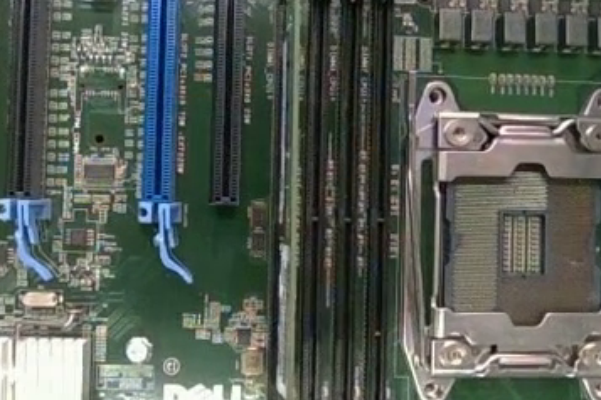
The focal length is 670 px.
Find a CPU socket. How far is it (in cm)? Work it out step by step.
Location: (526, 283)
Endpoints: (527, 115), (527, 377)
Span in the image = 377 - 115 = 262 px
Actual span: about 8.4 cm
Distance from the camera = focal length * actual span / span in the image = 670 * 8.4 / 262 = 21.5 cm
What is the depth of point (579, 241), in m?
0.214
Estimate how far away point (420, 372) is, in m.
0.211
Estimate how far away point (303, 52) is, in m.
0.213
